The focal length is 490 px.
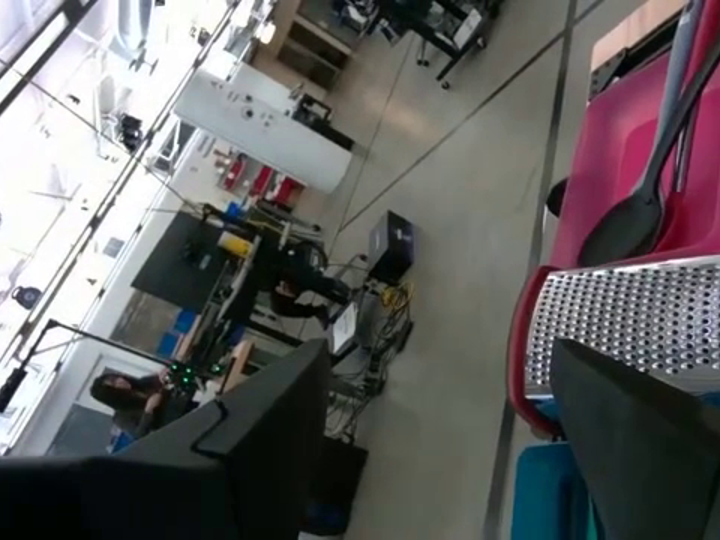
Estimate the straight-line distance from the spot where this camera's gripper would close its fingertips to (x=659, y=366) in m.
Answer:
0.288

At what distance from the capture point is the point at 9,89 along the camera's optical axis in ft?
7.652

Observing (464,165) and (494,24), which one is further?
(494,24)

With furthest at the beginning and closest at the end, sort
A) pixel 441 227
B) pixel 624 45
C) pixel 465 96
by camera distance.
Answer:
1. pixel 465 96
2. pixel 441 227
3. pixel 624 45

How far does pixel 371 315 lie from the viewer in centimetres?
347.3

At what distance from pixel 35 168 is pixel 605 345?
15.700 feet

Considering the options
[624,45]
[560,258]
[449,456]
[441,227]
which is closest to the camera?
[560,258]

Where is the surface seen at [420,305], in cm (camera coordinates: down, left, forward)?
(21.4, -37.2, 292.5)

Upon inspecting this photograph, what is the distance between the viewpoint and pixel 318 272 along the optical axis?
354.9 cm

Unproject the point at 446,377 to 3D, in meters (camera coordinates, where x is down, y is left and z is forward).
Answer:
(0.522, -0.423, 2.335)

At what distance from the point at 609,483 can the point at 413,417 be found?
247.8 centimetres

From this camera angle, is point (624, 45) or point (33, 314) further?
point (33, 314)

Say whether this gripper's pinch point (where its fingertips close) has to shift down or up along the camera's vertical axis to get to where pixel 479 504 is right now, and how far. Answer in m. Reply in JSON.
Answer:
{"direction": "down", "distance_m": 0.852}

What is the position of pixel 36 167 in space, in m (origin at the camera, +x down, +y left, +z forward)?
(-0.832, 2.612, 4.127)

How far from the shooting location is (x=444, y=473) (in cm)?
202.2

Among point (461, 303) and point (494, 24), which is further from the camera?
point (494, 24)

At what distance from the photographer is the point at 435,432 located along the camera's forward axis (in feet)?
7.255

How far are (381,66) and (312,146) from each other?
137.8 cm

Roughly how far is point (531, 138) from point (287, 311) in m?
2.082

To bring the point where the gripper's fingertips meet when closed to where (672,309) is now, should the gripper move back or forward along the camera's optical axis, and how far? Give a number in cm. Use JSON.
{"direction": "forward", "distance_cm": 22.0}

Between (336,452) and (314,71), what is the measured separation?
448.9 cm

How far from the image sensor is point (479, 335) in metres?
2.248

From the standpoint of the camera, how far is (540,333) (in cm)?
41.1

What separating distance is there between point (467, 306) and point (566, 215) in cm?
192.4

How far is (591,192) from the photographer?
57.3 cm

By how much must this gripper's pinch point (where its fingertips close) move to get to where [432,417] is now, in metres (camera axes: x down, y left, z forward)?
(0.684, -0.331, 2.178)

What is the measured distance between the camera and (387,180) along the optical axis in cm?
454.5
